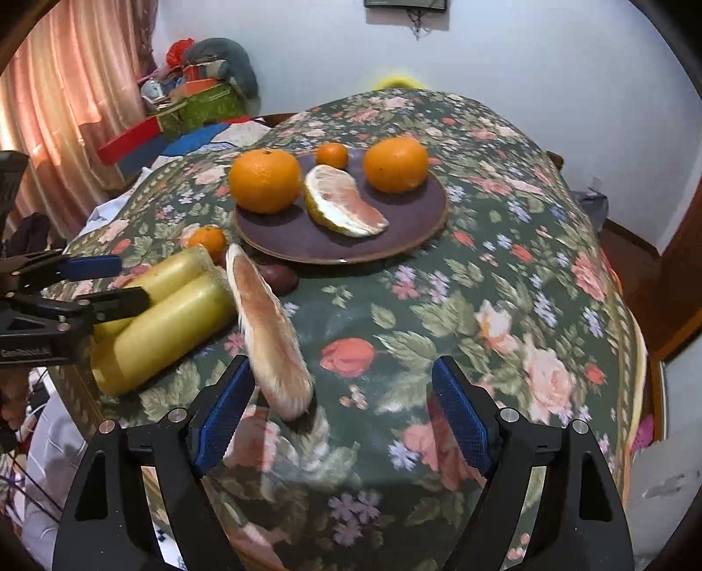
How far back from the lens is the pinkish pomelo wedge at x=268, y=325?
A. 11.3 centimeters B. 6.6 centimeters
A

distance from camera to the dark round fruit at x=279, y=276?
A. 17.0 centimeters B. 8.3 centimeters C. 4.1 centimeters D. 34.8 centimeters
A

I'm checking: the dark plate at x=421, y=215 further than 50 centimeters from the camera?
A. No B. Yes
A

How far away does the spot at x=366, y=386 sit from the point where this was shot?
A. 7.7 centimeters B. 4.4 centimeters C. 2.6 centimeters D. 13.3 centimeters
D

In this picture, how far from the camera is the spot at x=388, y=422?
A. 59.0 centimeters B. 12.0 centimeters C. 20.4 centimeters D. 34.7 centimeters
B

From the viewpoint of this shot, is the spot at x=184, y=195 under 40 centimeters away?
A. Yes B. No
A

